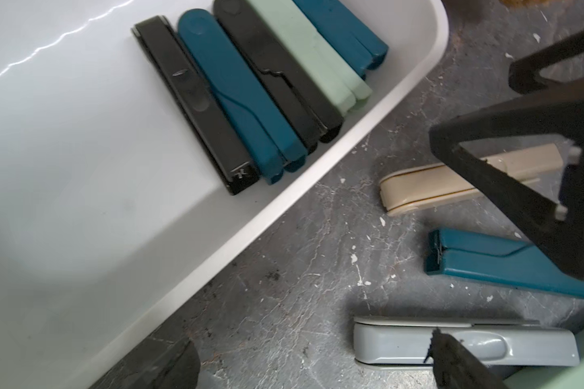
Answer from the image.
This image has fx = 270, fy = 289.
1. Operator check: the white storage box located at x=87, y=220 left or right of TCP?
left
